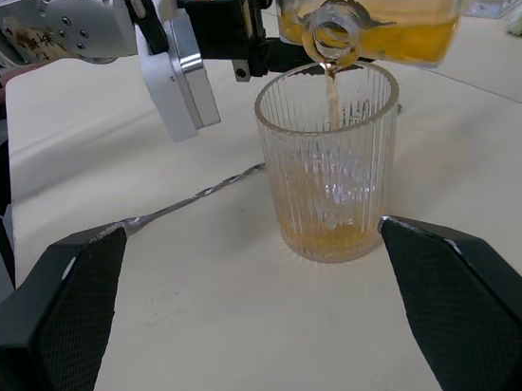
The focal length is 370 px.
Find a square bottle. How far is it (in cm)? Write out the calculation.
Location: (369, 12)
Endpoints: (279, 23), (458, 23)
Size in pixels = 458 − 279 = 179 px
True size ≈ 8.5 cm
Distance from the camera = focal length × true size / size in pixels = 370 × 8.5 / 179 = 17.6 cm
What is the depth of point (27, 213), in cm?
32.8
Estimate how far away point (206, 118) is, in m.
0.186
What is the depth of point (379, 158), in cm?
18.1
